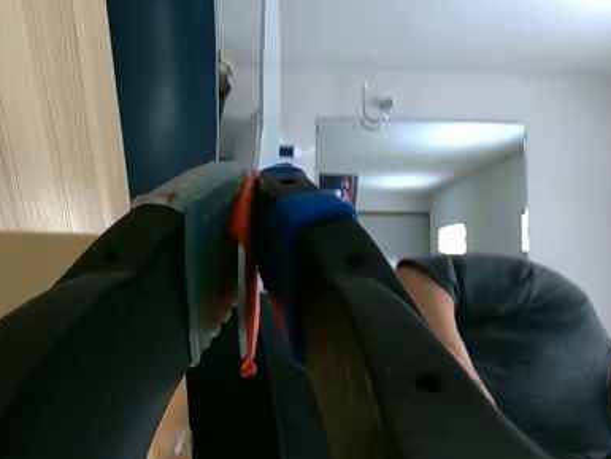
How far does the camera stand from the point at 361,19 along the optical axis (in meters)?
2.12

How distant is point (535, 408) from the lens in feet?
3.36

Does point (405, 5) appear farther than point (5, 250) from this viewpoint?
Yes

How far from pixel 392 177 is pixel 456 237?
0.43 metres

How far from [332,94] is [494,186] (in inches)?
33.71

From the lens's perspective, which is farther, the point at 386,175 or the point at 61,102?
the point at 386,175

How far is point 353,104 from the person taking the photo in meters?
2.60

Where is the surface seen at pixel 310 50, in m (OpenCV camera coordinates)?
(0.019, -0.711, 2.407)

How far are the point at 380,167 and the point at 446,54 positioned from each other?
2.551 feet

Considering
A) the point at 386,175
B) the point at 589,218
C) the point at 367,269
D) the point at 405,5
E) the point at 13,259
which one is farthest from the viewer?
the point at 386,175

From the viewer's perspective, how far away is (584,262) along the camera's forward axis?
2.49 m

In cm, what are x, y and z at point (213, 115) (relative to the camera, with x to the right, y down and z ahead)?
(-9.6, -12.0, 64.4)

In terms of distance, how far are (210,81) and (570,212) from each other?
2.22 metres

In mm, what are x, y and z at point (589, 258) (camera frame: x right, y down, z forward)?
(1142, 113, 2492)

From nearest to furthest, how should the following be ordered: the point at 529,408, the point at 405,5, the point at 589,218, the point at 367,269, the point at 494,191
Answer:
the point at 367,269
the point at 529,408
the point at 405,5
the point at 589,218
the point at 494,191

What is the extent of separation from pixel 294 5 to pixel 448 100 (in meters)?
0.86

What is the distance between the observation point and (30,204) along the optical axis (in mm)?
387

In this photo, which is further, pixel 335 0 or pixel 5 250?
pixel 335 0

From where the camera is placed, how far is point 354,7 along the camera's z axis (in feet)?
6.64

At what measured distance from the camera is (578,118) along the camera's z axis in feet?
8.29

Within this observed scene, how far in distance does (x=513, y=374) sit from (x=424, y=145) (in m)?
1.85

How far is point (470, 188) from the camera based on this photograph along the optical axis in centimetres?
304.8

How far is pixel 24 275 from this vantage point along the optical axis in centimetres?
21.9
